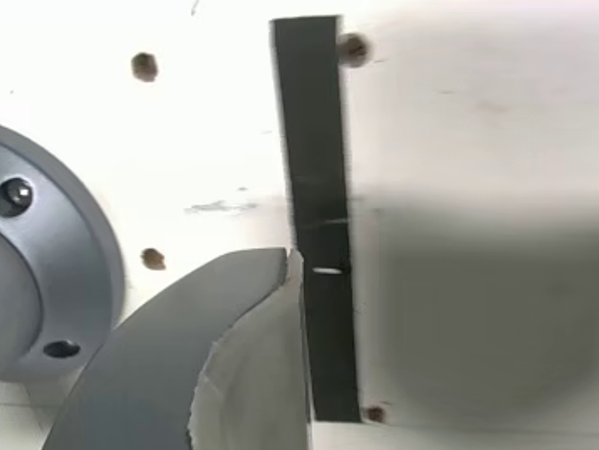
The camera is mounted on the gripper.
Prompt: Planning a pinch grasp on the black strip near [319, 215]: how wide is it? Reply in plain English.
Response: Something like 0.7 inches.

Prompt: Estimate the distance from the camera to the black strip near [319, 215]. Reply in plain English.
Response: The depth is 8.5 inches.

